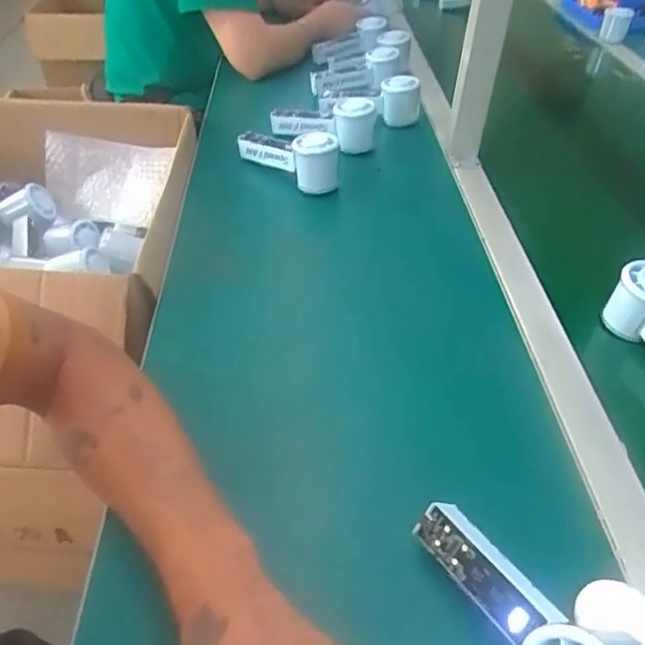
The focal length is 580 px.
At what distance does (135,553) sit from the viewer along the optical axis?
15.24 inches

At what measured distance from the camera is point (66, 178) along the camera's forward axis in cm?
84.9

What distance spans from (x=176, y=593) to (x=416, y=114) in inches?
29.80

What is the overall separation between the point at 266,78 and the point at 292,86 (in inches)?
2.19

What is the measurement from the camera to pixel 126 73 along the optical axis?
3.512 ft

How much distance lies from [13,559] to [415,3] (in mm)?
1457

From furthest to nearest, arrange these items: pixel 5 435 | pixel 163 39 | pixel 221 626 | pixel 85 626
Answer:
pixel 163 39, pixel 5 435, pixel 85 626, pixel 221 626

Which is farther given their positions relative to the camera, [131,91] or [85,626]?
[131,91]

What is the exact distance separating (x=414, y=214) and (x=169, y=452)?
1.562 ft

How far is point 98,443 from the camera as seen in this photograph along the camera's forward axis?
0.384 m

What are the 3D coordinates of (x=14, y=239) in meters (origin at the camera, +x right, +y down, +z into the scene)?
(-0.414, -0.112, 0.783)

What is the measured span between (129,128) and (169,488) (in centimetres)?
62.8

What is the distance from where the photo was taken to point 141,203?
2.584ft

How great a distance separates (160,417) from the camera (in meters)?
0.407

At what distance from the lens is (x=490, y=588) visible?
34.2cm

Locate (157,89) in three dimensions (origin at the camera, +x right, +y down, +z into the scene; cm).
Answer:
(-29.3, -41.5, 103.8)

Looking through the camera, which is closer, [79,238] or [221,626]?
[221,626]

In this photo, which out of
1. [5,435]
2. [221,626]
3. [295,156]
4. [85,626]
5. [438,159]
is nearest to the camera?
[221,626]

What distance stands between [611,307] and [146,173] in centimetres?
59.8

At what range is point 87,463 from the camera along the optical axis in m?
0.383

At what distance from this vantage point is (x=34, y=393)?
1.376 ft

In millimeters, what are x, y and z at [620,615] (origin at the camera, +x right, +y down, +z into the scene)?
(183, 180, 358)
